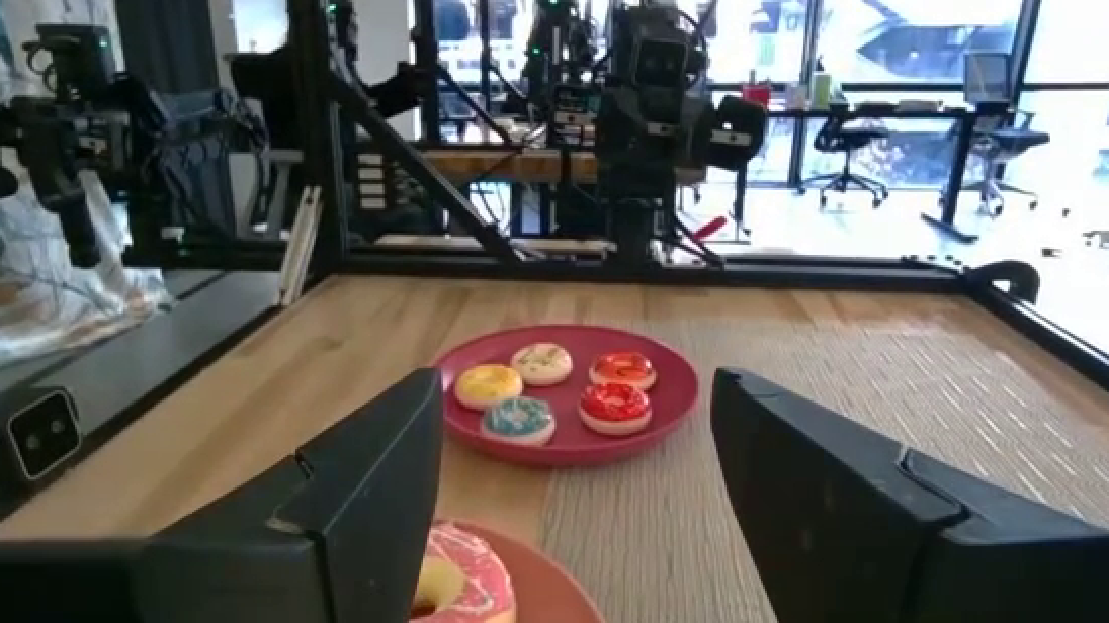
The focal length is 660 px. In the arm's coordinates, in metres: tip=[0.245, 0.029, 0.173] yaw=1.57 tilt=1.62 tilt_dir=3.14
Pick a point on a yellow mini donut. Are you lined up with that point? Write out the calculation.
Yellow mini donut: at (488, 383)
Going straight down, the gripper lands: below the image
Gap right in the image ≈ -0.044 m
Gap up in the image ≈ 0.343 m
Image right, in the arm's axes = (cos(yaw), sin(yaw)) = (cos(1.57), sin(1.57)) = (0.001, 1.000)
Image up, in the arm's axes = (-sin(yaw), cos(yaw)) = (-1.000, 0.001)
Move = gap right * image right + gap up * image up = -0.044 * (0.001, 1.000) + 0.343 * (-1.000, 0.001) = (-0.343, -0.044) m
Target = tip + move = (0.245, 0.029) + (-0.343, -0.044) = (-0.098, -0.015) m
Length of the move = sqrt((-0.343)^2 + (-0.044)^2) = 0.346 m
Lined up (within 0.02 m)? 0.346 >= 0.02, so no
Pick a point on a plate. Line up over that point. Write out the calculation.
Plate: at (579, 448)
Going straight down, the gripper lands: below the image
Gap right in the image ≈ 0.015 m
Gap up in the image ≈ 0.252 m
Image right, in the arm's axes = (cos(yaw), sin(yaw)) = (cos(1.57), sin(1.57)) = (0.001, 1.000)
Image up, in the arm's axes = (-sin(yaw), cos(yaw)) = (-1.000, 0.001)
Move = gap right * image right + gap up * image up = 0.015 * (0.001, 1.000) + 0.252 * (-1.000, 0.001) = (-0.252, 0.015) m
Target = tip + move = (0.245, 0.029) + (-0.252, 0.015) = (-0.007, 0.044) m
Length of the move = sqrt((-0.252)^2 + 0.015^2) = 0.252 m
Already lined up (within 0.02 m)? 0.252 >= 0.02, so no
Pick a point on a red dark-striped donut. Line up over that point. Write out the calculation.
Red dark-striped donut: at (616, 413)
Going straight down, the gripper lands: below the image
Gap right in the image ≈ 0.044 m
Gap up in the image ≈ 0.301 m
Image right, in the arm's axes = (cos(yaw), sin(yaw)) = (cos(1.57), sin(1.57)) = (0.001, 1.000)
Image up, in the arm's axes = (-sin(yaw), cos(yaw)) = (-1.000, 0.001)
Move = gap right * image right + gap up * image up = 0.044 * (0.001, 1.000) + 0.301 * (-1.000, 0.001) = (-0.301, 0.044) m
Target = tip + move = (0.245, 0.029) + (-0.301, 0.044) = (-0.056, 0.073) m
Length of the move = sqrt((-0.301)^2 + 0.044^2) = 0.304 m
Already lined up (within 0.02 m)? 0.304 >= 0.02, so no
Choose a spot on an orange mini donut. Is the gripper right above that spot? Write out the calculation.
Orange mini donut: at (620, 367)
Going straight down, the gripper lands: below the image
Gap right in the image ≈ 0.055 m
Gap up in the image ≈ 0.365 m
Image right, in the arm's axes = (cos(yaw), sin(yaw)) = (cos(1.57), sin(1.57)) = (0.001, 1.000)
Image up, in the arm's axes = (-sin(yaw), cos(yaw)) = (-1.000, 0.001)
Move = gap right * image right + gap up * image up = 0.055 * (0.001, 1.000) + 0.365 * (-1.000, 0.001) = (-0.365, 0.055) m
Target = tip + move = (0.245, 0.029) + (-0.365, 0.055) = (-0.120, 0.084) m
Length of the move = sqrt((-0.365)^2 + 0.055^2) = 0.369 m
Lined up (within 0.02 m)? 0.369 >= 0.02, so no
